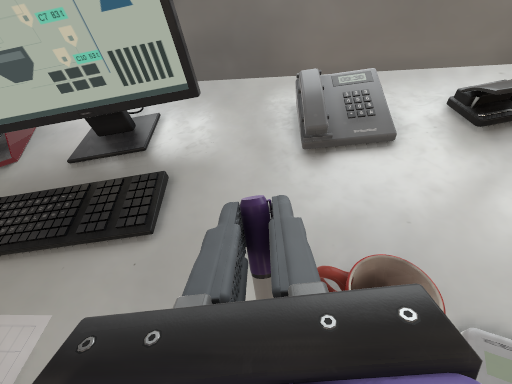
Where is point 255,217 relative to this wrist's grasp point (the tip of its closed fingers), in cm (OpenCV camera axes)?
(-0.2, -0.2, -1.4)

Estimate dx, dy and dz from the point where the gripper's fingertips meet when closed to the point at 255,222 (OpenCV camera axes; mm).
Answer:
(-2, 1, -13)

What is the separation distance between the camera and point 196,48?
113.6 cm

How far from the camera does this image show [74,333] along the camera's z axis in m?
0.064

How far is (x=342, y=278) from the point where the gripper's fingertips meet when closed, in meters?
0.143

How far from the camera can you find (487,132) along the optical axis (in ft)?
1.511

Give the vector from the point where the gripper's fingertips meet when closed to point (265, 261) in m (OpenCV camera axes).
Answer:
(0.004, 0.025, -0.011)

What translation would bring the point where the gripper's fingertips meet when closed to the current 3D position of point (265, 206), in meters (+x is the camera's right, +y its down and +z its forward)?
(0.004, -0.008, -0.011)

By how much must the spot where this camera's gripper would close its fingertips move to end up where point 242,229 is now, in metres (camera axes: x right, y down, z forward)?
(-0.010, 0.007, -0.007)

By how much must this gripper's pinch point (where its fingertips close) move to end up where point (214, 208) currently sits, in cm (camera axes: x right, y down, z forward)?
(-8.0, 1.4, 29.1)

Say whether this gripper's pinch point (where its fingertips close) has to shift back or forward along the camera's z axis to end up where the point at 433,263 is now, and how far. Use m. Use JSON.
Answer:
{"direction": "forward", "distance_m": 0.164}

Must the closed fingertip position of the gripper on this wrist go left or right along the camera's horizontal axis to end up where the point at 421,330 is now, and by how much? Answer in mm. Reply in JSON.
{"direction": "right", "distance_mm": 33}

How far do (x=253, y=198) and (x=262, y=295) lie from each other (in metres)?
0.060

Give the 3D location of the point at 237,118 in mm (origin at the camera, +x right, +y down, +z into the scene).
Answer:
(-51, -202, 646)

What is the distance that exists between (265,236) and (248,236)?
0.010m

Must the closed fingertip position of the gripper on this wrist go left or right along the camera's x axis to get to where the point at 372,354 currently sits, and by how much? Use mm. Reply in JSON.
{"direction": "right", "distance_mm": 22}

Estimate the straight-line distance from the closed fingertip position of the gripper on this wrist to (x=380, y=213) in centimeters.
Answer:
30.3

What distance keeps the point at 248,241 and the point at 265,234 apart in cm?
1.2

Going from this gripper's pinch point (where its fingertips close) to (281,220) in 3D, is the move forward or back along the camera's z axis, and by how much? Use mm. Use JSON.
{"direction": "back", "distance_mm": 36}

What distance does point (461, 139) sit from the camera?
1.507 feet
